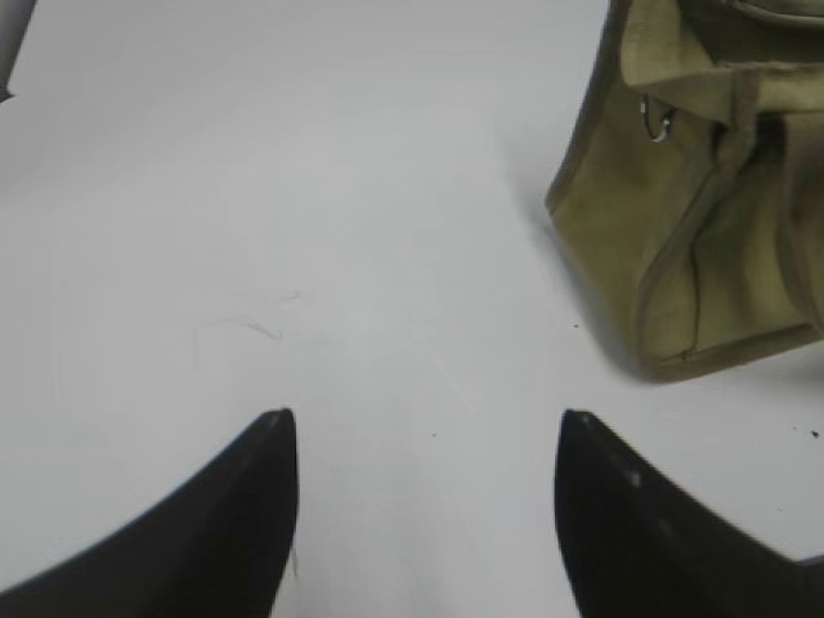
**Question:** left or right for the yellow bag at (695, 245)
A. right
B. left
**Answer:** A

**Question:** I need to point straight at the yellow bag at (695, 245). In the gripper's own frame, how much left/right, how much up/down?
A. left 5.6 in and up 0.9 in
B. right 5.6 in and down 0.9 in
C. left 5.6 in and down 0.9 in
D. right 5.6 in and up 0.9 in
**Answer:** B

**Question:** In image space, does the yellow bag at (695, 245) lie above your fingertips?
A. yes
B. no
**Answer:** A

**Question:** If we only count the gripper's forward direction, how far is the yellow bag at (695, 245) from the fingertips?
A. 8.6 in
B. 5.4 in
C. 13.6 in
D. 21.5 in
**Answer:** A

